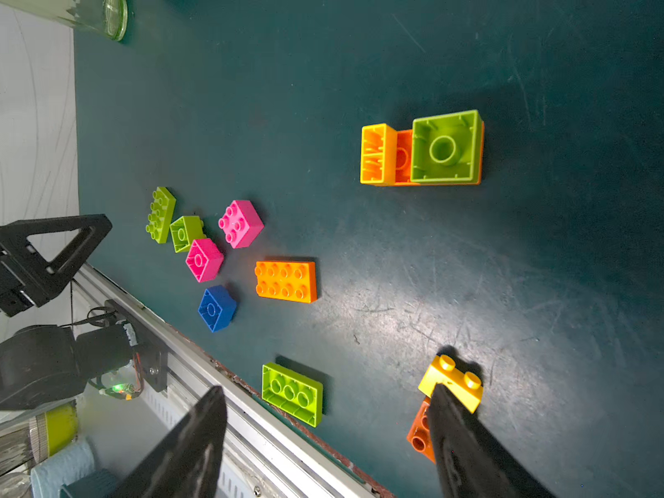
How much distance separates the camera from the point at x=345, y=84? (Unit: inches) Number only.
8.4

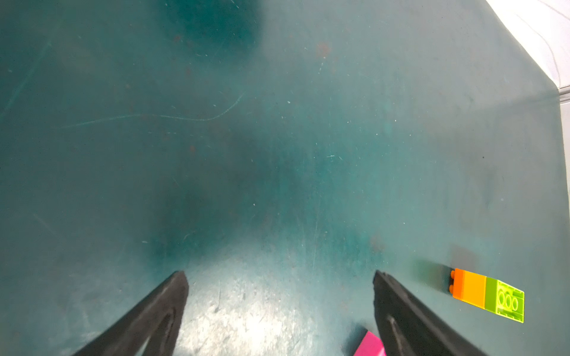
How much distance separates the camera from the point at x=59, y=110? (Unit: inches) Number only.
4.3

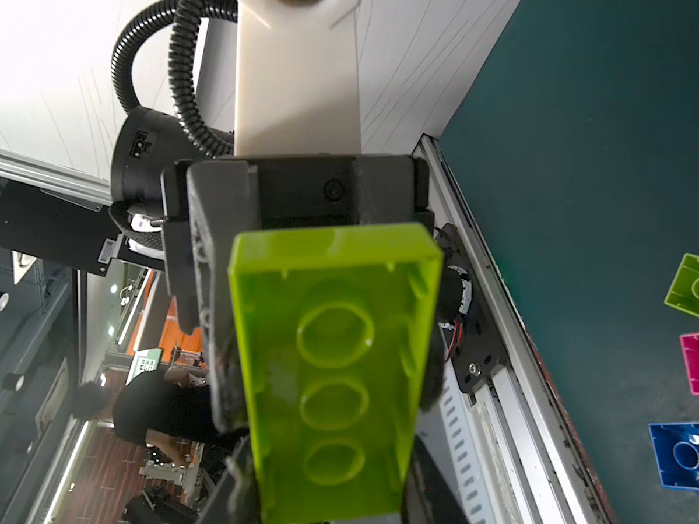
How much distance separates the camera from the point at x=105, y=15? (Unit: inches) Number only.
19.1

